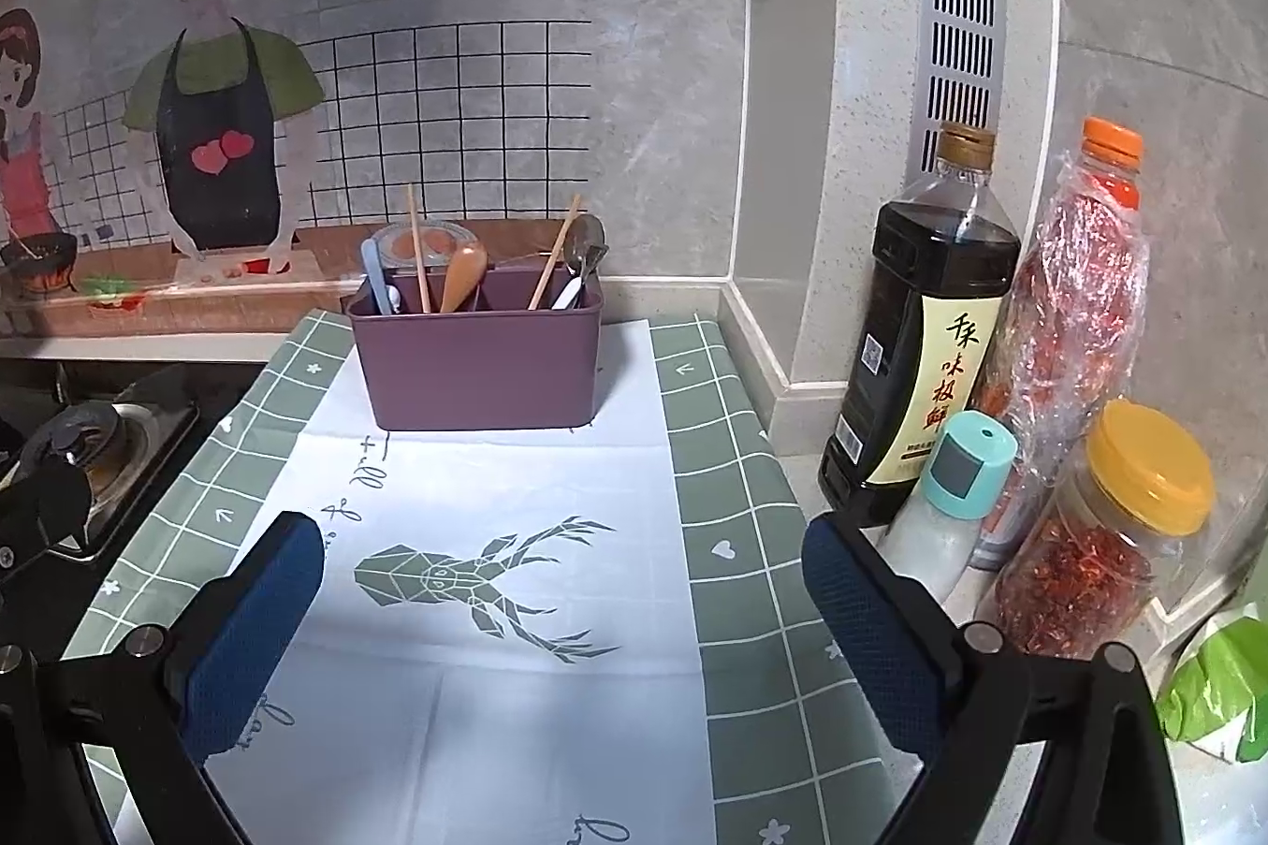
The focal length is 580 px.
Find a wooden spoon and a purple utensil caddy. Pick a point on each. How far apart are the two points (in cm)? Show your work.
Wooden spoon: pixel (469, 264), depth: about 45.7 cm
Purple utensil caddy: pixel (500, 365), depth: about 42.3 cm
Difference in the image plane: about 8.6 cm
Depth difference = 45.7 - 42.3 = 3.4 cm
Distance = sqrt(difference in the image plane^2 + depth difference^2) = sqrt(8.6^2 + 3.4^2) = 9.2 cm
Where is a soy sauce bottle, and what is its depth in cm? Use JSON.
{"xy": [947, 247], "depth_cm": 24.9}
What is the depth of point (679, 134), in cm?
50.5
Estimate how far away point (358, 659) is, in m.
0.27
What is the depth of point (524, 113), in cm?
50.0
